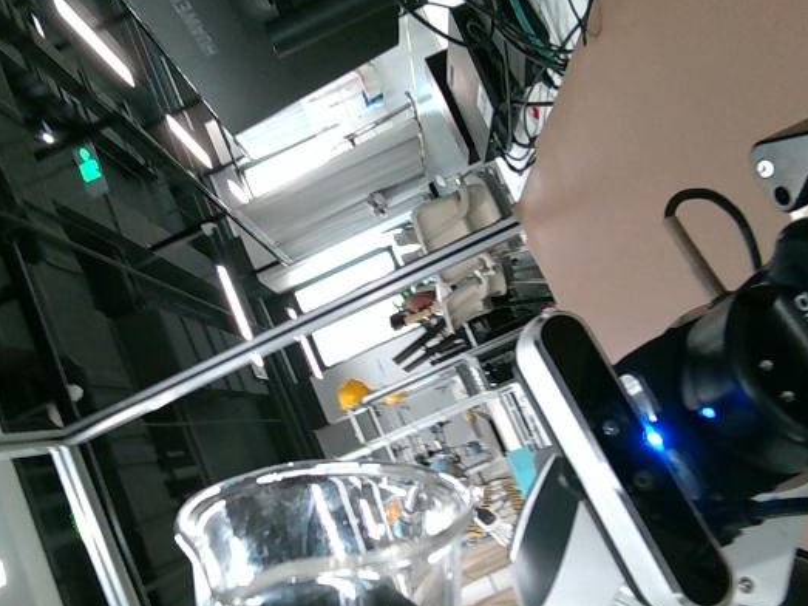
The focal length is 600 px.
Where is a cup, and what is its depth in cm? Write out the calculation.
Location: (328, 561)
Endpoints: (196, 599), (459, 599)
Size in pixels = 459 − 196 = 263 px
True size ≈ 5.1 cm
Depth = focal length × true size / size in pixels = 600 × 5.1 / 263 = 11.6 cm
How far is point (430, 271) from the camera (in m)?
1.302
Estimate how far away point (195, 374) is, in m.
1.323
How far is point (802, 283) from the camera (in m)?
0.198
